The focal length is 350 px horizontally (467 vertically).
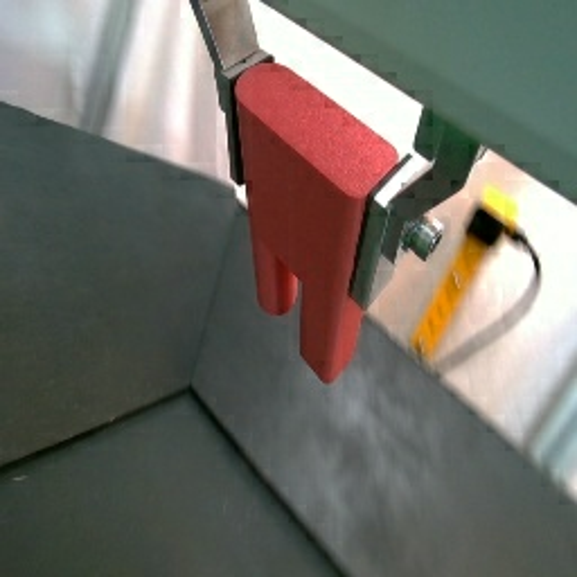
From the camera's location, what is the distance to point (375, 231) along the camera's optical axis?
10.2 cm

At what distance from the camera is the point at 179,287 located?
416 millimetres

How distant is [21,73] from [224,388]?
652 millimetres

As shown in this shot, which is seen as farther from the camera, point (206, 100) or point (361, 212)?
point (206, 100)

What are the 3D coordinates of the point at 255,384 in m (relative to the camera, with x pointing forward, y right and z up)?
(0.416, -0.031, -0.083)

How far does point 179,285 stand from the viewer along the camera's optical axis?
41.6 cm

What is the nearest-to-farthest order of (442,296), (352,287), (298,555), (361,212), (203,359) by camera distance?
(361,212) < (352,287) < (298,555) < (203,359) < (442,296)

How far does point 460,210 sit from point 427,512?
1.006 feet

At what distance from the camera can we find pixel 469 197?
19.29 inches

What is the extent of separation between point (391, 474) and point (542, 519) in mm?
154

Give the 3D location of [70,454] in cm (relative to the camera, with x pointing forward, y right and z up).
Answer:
(28.8, -17.4, -10.1)

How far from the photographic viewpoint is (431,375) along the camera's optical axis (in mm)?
426

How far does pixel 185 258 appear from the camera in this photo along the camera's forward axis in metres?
0.430

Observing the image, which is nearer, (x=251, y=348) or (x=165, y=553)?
(x=165, y=553)

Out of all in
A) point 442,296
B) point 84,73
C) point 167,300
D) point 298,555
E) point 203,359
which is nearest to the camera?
point 298,555

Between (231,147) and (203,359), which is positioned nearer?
(231,147)

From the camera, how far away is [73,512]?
0.844 feet

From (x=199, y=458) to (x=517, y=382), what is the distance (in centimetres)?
41.9

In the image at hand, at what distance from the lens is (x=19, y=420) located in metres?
0.257

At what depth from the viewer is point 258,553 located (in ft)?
1.032

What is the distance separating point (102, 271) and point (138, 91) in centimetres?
51.6

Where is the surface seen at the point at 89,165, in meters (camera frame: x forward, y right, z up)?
(0.328, -0.181, 0.088)

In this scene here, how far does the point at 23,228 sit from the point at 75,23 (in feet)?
1.894
